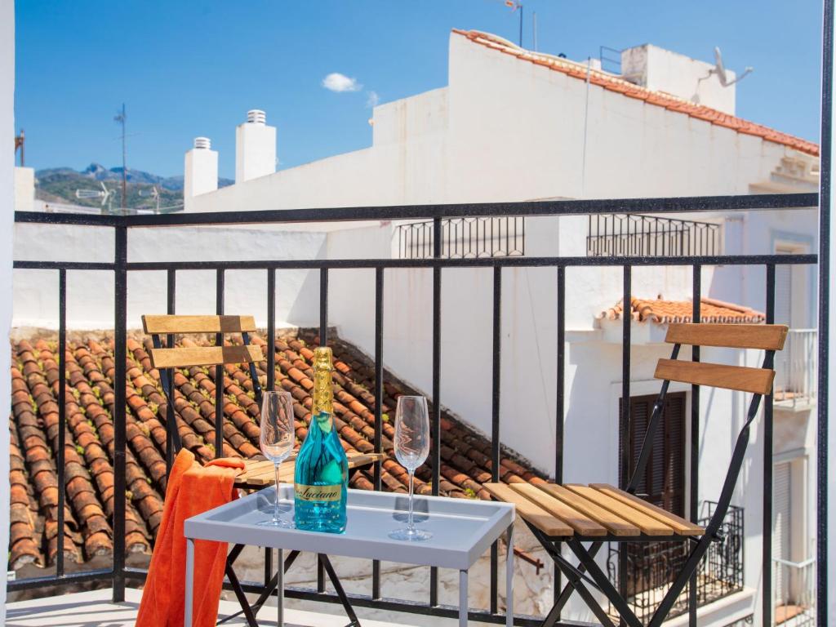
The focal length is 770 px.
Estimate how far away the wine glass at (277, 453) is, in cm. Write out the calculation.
Edge pixels: (277, 389), (277, 526)
Actual span ≈ 24.4 cm
Apparent span = 526 - 389 = 137 px
Depth = focal length · actual span / apparent span = 770 · 24.4 / 137 = 137.1 cm
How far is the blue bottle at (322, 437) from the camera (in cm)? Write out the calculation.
Edge pixels: (321, 347), (321, 532)
Actual span ≈ 30.7 cm
Apparent span = 532 - 347 = 185 px
Depth = focal length · actual span / apparent span = 770 · 30.7 / 185 = 127.8 cm
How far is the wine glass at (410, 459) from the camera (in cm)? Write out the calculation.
Edge pixels: (410, 394), (410, 541)
Actual span ≈ 25.4 cm
Apparent span = 541 - 394 = 147 px
Depth = focal length · actual span / apparent span = 770 · 25.4 / 147 = 133.0 cm
